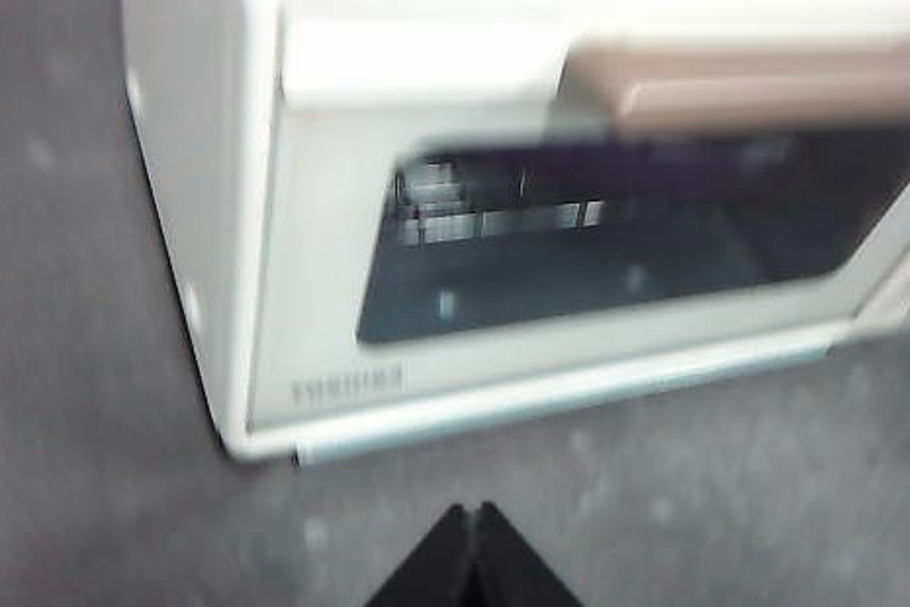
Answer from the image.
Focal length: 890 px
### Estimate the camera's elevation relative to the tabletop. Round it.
31 cm

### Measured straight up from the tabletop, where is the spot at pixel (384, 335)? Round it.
8 cm

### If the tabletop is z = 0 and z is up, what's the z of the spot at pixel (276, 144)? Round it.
17 cm

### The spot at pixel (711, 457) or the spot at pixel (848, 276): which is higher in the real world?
the spot at pixel (848, 276)

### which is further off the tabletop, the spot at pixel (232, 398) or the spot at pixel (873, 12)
the spot at pixel (873, 12)

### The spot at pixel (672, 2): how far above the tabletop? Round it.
21 cm

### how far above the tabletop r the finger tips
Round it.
20 cm

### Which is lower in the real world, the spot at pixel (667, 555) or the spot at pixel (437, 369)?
the spot at pixel (667, 555)

